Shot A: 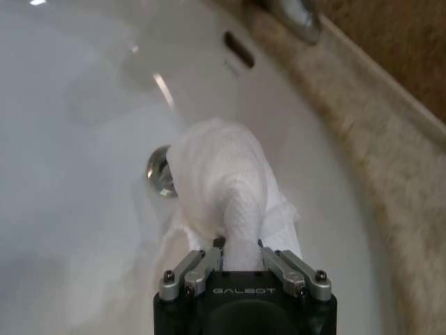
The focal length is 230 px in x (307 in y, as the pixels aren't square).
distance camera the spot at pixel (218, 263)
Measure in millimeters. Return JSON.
{"estimate_mm": 154}
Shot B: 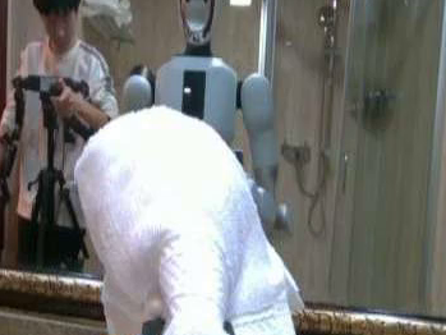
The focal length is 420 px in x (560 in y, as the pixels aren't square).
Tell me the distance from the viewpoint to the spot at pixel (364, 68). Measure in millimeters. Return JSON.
{"estimate_mm": 2823}
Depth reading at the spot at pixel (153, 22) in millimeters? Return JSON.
{"estimate_mm": 2946}
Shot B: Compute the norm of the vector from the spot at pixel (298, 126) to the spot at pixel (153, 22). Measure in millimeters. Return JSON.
{"estimate_mm": 1138}
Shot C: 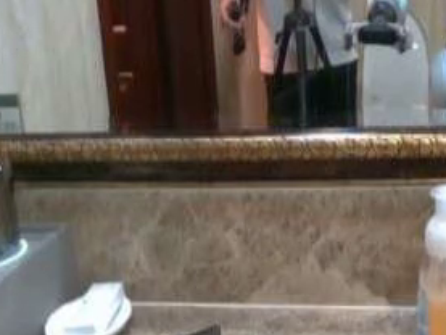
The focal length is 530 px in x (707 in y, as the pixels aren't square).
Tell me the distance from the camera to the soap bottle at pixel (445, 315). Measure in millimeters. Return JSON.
{"estimate_mm": 485}
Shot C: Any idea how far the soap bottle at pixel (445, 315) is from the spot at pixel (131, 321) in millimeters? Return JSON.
{"estimate_mm": 388}
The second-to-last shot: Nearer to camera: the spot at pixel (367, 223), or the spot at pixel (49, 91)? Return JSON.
{"estimate": "spot at pixel (49, 91)"}
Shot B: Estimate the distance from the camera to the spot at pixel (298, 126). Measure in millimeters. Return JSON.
{"estimate_mm": 2894}
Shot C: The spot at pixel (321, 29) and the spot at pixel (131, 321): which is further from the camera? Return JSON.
{"estimate": "spot at pixel (321, 29)"}
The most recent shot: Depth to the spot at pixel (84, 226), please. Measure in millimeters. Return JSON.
{"estimate_mm": 724}
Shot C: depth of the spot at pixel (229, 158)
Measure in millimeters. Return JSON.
{"estimate_mm": 650}
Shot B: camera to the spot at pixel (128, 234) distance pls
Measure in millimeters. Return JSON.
{"estimate_mm": 207}
